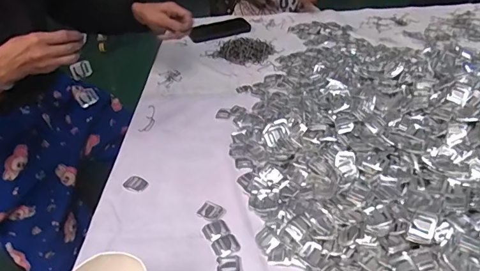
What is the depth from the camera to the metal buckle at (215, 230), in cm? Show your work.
Opposite edges: (203, 235), (226, 224)
Physical size parallel to the image plane ≈ 3.7 cm
Size in the image = sqrt((226 - 203)^2 + (235 - 224)^2) = 25 px
Focal length ≈ 410 px
Depth = focal length * physical size / size in the image = 410 * 3.7 / 25 = 60.7 cm
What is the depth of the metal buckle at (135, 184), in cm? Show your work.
Opposite edges: (125, 180), (146, 187)
Physical size parallel to the image plane ≈ 3.8 cm
Size in the image = sqrt((146 - 125)^2 + (187 - 180)^2) = 22 px
Depth = focal length * physical size / size in the image = 410 * 3.8 / 22 = 70.8 cm
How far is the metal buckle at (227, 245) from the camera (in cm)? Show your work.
Opposite edges: (213, 250), (237, 240)
Physical size parallel to the image plane ≈ 3.7 cm
Size in the image = sqrt((237 - 213)^2 + (250 - 240)^2) = 26 px
Depth = focal length * physical size / size in the image = 410 * 3.7 / 26 = 58.3 cm
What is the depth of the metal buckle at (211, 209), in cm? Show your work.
Opposite edges: (200, 206), (222, 216)
Physical size parallel to the image plane ≈ 3.6 cm
Size in the image = sqrt((222 - 200)^2 + (216 - 206)^2) = 24 px
Depth = focal length * physical size / size in the image = 410 * 3.6 / 24 = 61.5 cm
